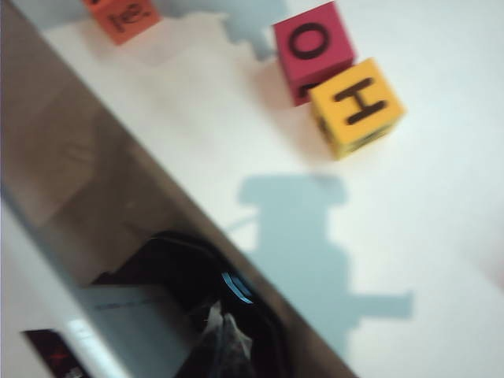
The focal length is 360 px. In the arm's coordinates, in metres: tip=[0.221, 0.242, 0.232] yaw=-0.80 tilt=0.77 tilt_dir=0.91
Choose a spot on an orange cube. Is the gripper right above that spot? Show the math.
Orange cube: pixel (119, 15)
Spot straight below the gripper: (279, 285)
Error right in the image ~ -0.144 m
Error up in the image ~ 0.232 m
Image right, in the arm's axes = (cos(yaw), sin(yaw)) = (cos(-0.80), sin(-0.80)) = (0.697, -0.717)
Image up, in the arm's axes = (-sin(yaw), cos(yaw)) = (0.717, 0.697)
Move = error right * image right + error up * image up = -0.144 * (0.697, -0.717) + 0.232 * (0.717, 0.697) = (0.066, 0.265) m
Target = tip + move = (0.221, 0.242) + (0.066, 0.265) = (0.287, 0.507) m
Distance to move = sqrt(0.066**2 + 0.265**2) = 0.273 m
Lined up (within 0.02 m)? 0.273 >= 0.02, so no
